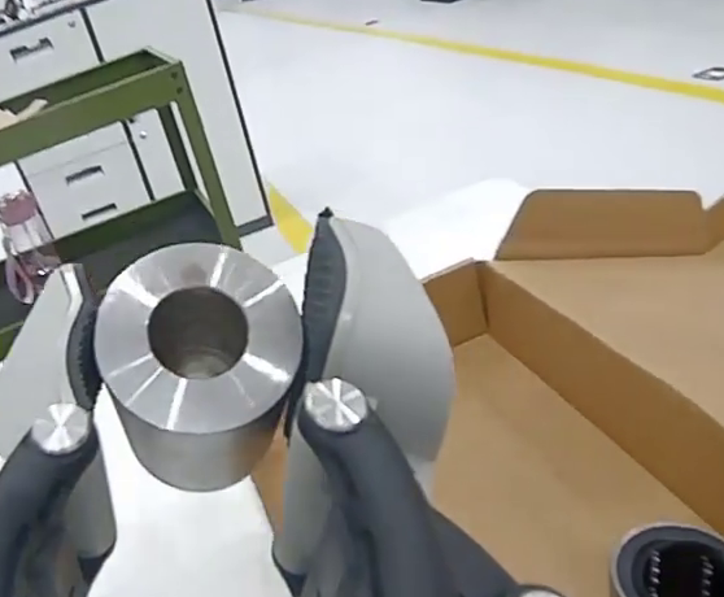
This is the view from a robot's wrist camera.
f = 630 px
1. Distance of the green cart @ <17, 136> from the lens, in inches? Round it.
33 inches from the camera.
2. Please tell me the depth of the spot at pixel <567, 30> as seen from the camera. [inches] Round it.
Close to 127 inches.
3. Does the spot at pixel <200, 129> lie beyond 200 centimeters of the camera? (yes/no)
no
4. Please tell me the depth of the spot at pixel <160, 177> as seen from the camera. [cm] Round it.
It's 188 centimeters away.
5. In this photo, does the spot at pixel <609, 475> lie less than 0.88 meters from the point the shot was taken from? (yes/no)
yes
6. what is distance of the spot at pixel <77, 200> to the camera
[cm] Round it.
184 centimeters from the camera.
